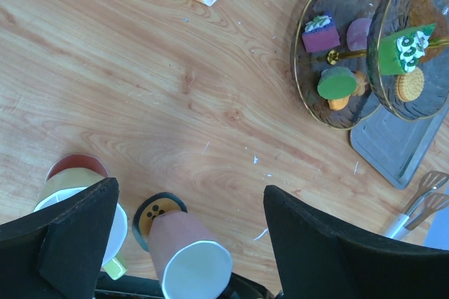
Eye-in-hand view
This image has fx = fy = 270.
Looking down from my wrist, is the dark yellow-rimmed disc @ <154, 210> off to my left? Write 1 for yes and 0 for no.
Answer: 1
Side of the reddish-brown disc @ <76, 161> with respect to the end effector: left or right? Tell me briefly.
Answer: Left, as far as I can tell.
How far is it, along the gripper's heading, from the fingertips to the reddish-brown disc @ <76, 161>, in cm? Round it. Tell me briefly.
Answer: About 12 cm.
